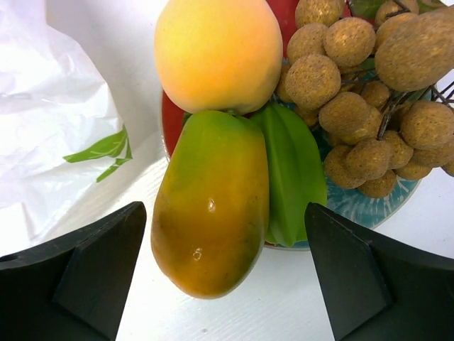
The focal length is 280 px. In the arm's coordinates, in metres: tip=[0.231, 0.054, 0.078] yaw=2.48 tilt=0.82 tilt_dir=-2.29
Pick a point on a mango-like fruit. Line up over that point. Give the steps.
Mango-like fruit: pixel (213, 214)
Where the gripper would land: (224, 208)
Offset right in the picture ≈ -0.006 m
Offset up in the picture ≈ 0.001 m
Picture right, in the arm's axes = (cos(yaw), sin(yaw)) = (cos(2.48), sin(2.48)) = (-0.789, 0.614)
Picture up, in the arm's axes = (-sin(yaw), cos(yaw)) = (-0.614, -0.789)
Move = offset right × picture right + offset up × picture up = -0.006 × (-0.789, 0.614) + 0.001 × (-0.614, -0.789) = (0.004, -0.004) m
New position = tip + move = (0.231, 0.054) + (0.004, -0.004) = (0.235, 0.050) m
Distance to move = √(0.004² + (-0.004)²) = 0.006 m
Lined up to begin with (within 0.02 m)? 0.006 < 0.02, so yes
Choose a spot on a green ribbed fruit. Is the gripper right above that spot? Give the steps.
Green ribbed fruit: pixel (294, 178)
Where the gripper would land: (224, 208)
Offset right in the picture ≈ 0.040 m
Offset up in the picture ≈ 0.015 m
Picture right, in the arm's axes = (cos(yaw), sin(yaw)) = (cos(2.48), sin(2.48)) = (-0.789, 0.614)
Picture up, in the arm's axes = (-sin(yaw), cos(yaw)) = (-0.614, -0.789)
Move = offset right × picture right + offset up × picture up = 0.040 × (-0.789, 0.614) + 0.015 × (-0.614, -0.789) = (-0.041, 0.013) m
New position = tip + move = (0.231, 0.054) + (-0.041, 0.013) = (0.190, 0.067) m
Distance to move = √((-0.041)² + 0.013²) = 0.043 m
Lined up (within 0.02 m)? 0.043 ≥ 0.02, so no
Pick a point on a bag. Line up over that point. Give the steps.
Bag: pixel (50, 106)
Where the gripper would land: (224, 208)
Offset right in the picture ≈ -0.098 m
Offset up in the picture ≈ 0.056 m
Picture right, in the arm's axes = (cos(yaw), sin(yaw)) = (cos(2.48), sin(2.48)) = (-0.789, 0.614)
Picture up, in the arm's axes = (-sin(yaw), cos(yaw)) = (-0.614, -0.789)
Move = offset right × picture right + offset up × picture up = -0.098 × (-0.789, 0.614) + 0.056 × (-0.614, -0.789) = (0.043, -0.104) m
New position = tip + move = (0.231, 0.054) + (0.043, -0.104) = (0.274, -0.050) m
Distance to move = √(0.043² + (-0.104)²) = 0.113 m
Lined up to begin with (within 0.02 m)? 0.113 ≥ 0.02, so no
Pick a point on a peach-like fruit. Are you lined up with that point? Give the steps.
Peach-like fruit: pixel (216, 53)
Where the gripper would land: (224, 208)
Offset right in the picture ≈ -0.005 m
Offset up in the picture ≈ 0.076 m
Picture right, in the arm's axes = (cos(yaw), sin(yaw)) = (cos(2.48), sin(2.48)) = (-0.789, 0.614)
Picture up, in the arm's axes = (-sin(yaw), cos(yaw)) = (-0.614, -0.789)
Move = offset right × picture right + offset up × picture up = -0.005 × (-0.789, 0.614) + 0.076 × (-0.614, -0.789) = (-0.043, -0.063) m
New position = tip + move = (0.231, 0.054) + (-0.043, -0.063) = (0.188, -0.009) m
Distance to move = √((-0.043)² + (-0.063)²) = 0.076 m
Lined up (within 0.02 m)? 0.076 ≥ 0.02, so no
